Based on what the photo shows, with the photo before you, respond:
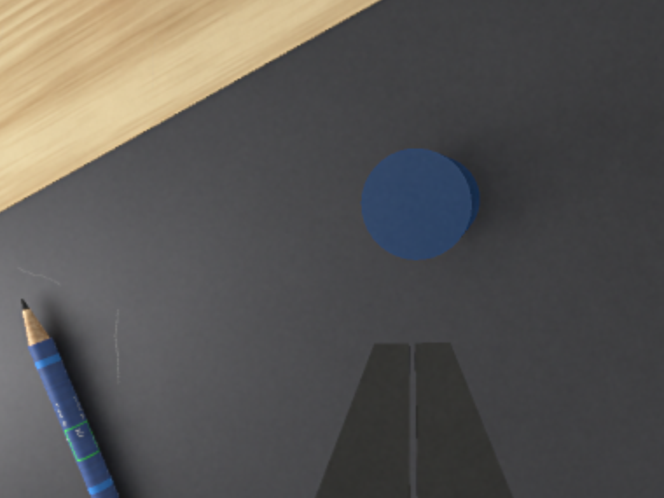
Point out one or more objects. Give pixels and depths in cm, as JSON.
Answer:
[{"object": "cylinder", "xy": [418, 203], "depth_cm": 19.7}, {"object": "pen", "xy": [74, 421], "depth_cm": 30.2}]

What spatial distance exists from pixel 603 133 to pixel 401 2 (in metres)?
0.095

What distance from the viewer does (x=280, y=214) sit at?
10.90 inches

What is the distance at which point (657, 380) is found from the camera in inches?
9.55

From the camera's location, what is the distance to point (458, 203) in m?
0.194

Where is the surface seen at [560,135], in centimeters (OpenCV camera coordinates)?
(8.9, -4.4, 24.3)

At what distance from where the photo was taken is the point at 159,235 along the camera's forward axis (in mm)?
292

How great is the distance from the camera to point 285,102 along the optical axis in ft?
0.890

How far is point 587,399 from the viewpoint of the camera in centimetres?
25.1

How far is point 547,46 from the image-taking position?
24.1 cm

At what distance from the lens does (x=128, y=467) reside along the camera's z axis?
308 mm

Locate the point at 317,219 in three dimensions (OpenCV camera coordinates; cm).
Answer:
(-0.6, -1.2, 27.3)

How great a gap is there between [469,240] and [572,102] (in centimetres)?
6.7
